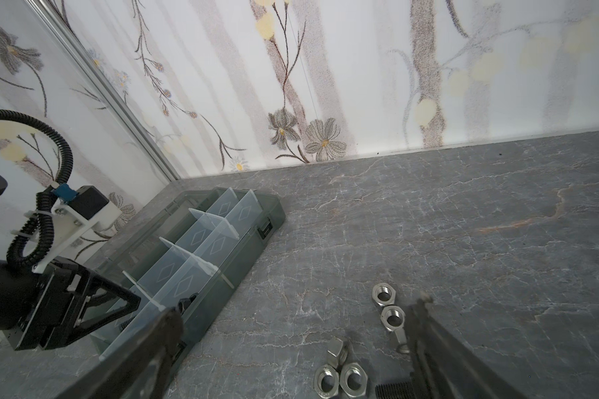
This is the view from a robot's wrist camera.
depth of the shiny silver nut at column 327, row 377
Options: 22.0cm | 32.8cm
=> 22.0cm
on the wrist cam picture how far up or down is the shiny silver nut at column 327, row 377 from where the fingers aim
Options: down by 16.1cm | up by 16.1cm
=> down by 16.1cm
Relative to the gripper, is the shiny silver nut at column 327, row 377 on the left?
Options: Yes | No
=> No
